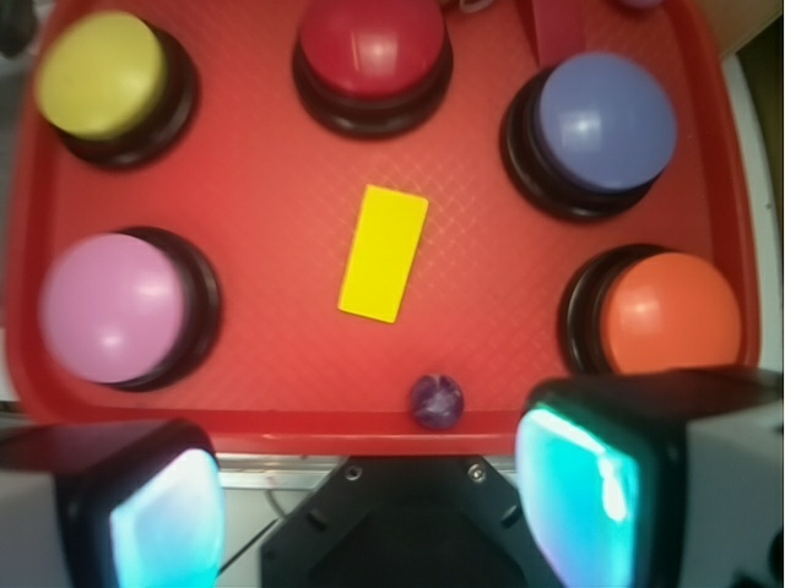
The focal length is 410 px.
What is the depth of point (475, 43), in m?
0.223
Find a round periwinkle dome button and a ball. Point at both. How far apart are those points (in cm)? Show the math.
Round periwinkle dome button: pixel (604, 108), depth: about 18.2 cm
Ball: pixel (438, 399), depth: about 18.5 cm
Gap in the image plane: about 15.7 cm
Depth gap = 18.5 - 18.2 = 0.3 cm
Straight-line distance = sqrt(gap in the image plane^2 + depth gap^2) = sqrt(15.7^2 + 0.3^2) = 15.7 cm
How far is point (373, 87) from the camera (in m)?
0.194
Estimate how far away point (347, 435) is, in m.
0.195
